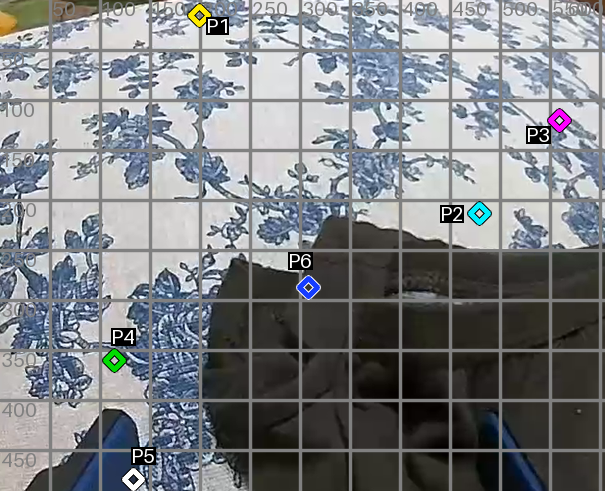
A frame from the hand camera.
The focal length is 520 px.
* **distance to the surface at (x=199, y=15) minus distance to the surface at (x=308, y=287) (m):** 0.156
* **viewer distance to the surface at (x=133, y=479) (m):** 0.105
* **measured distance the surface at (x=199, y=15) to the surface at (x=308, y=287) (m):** 0.230
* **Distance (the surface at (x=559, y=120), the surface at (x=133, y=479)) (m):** 0.240
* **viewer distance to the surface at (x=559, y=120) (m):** 0.233
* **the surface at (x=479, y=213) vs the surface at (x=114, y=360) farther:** surface at (x=479, y=213)
